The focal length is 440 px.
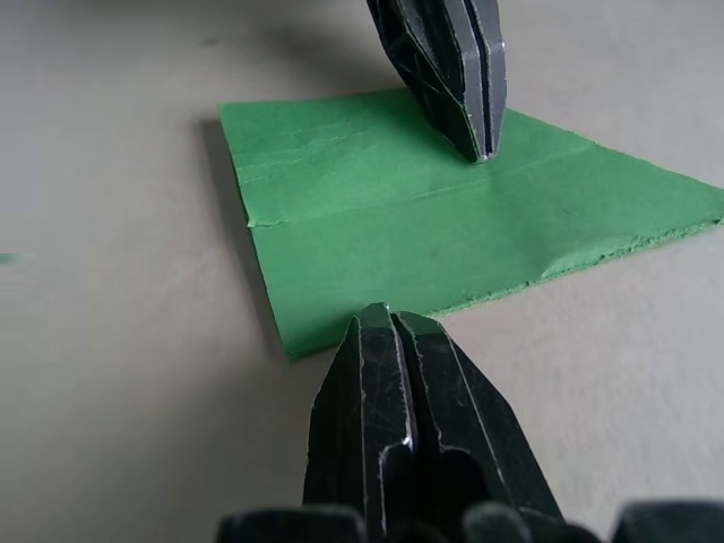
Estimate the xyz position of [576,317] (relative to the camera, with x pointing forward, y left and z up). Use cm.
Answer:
(10.9, -5.3, -1.2)

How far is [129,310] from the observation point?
0.321 ft

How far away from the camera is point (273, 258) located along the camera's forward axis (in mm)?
111

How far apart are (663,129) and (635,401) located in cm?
9.7

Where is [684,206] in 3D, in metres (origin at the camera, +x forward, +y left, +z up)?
(0.129, -0.095, 0.018)

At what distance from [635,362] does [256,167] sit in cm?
10.8

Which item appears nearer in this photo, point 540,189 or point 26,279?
point 26,279

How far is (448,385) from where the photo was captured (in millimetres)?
68

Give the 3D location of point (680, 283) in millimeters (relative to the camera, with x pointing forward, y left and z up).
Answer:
(116, -84, -4)

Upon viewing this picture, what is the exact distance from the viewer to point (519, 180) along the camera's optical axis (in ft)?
0.430

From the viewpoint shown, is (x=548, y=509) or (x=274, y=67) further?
(x=274, y=67)

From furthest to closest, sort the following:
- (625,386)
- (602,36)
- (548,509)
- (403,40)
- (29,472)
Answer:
(602,36) → (403,40) → (625,386) → (29,472) → (548,509)

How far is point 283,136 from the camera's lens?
13.0 cm

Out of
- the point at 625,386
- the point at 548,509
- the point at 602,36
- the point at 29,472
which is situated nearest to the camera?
the point at 548,509

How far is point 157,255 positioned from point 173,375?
0.099 ft

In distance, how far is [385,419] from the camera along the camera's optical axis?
2.39 inches

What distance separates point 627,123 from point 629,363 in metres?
0.085

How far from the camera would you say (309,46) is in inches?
5.84

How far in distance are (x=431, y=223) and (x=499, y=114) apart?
0.124 feet

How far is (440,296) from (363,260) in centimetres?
2.1

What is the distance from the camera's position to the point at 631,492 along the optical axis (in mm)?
89

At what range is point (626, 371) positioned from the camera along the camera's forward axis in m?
0.102

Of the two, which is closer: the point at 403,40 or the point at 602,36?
the point at 403,40
